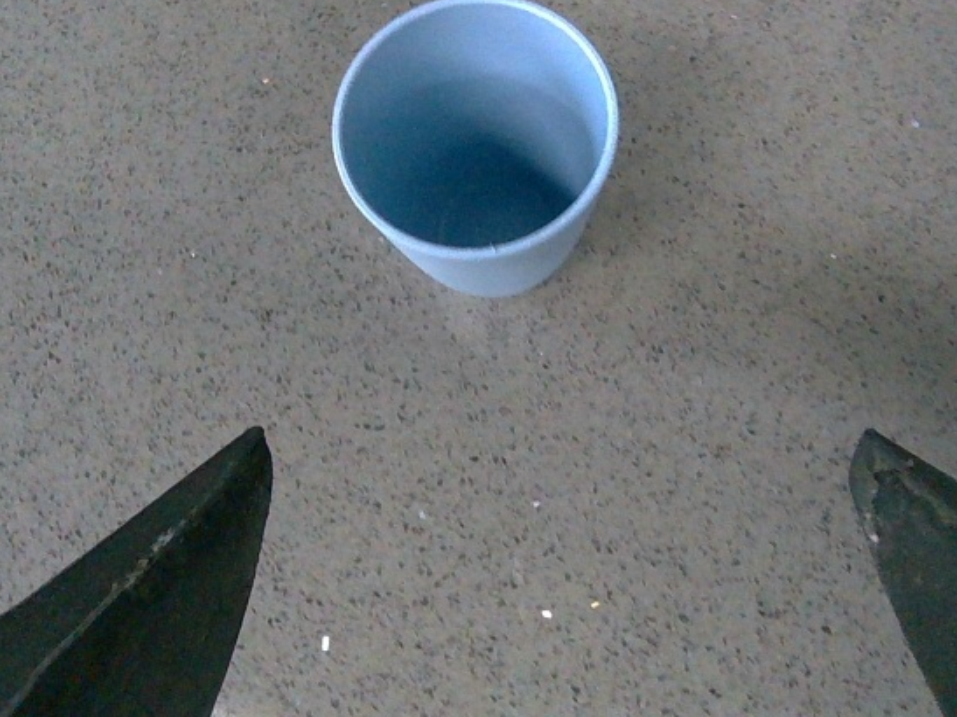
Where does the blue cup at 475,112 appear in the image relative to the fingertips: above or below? above
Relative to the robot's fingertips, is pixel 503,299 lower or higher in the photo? higher
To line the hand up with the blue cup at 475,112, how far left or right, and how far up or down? left 13 mm, then up 6 mm
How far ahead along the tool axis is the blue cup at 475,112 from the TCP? 168 mm
